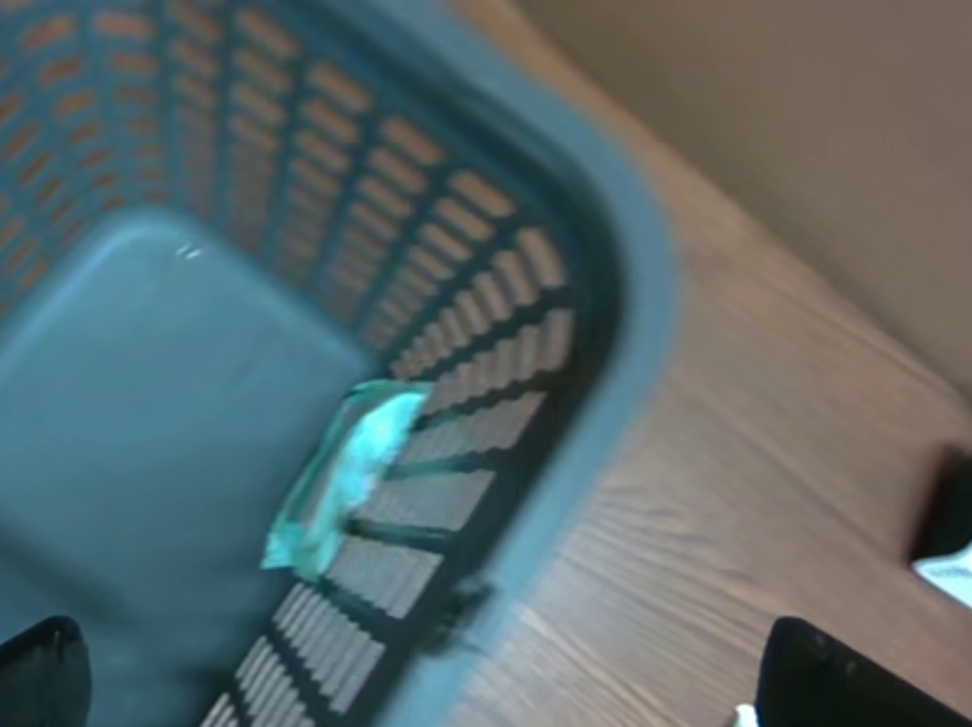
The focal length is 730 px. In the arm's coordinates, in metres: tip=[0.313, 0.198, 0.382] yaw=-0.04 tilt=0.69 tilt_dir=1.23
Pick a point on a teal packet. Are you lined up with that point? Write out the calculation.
Teal packet: pixel (345, 476)
Going straight down, the gripper lands at: (264, 567)
Gap right in the picture ≈ 0.039 m
Gap up in the picture ≈ 0.053 m
Picture right, in the arm's axes = (cos(yaw), sin(yaw)) = (cos(-0.04), sin(-0.04)) = (0.999, -0.040)
Picture up, in the arm's axes = (-sin(yaw), cos(yaw)) = (0.040, 0.999)
Move = gap right × picture right + gap up × picture up = 0.039 × (0.999, -0.040) + 0.053 × (0.040, 0.999) = (0.041, 0.051) m
New position = tip + move = (0.313, 0.198) + (0.041, 0.051) = (0.354, 0.249) m
Distance to move = √(0.041² + 0.051²) = 0.065 m
Lined up (within 0.02 m)? 0.065 ≥ 0.02, so no
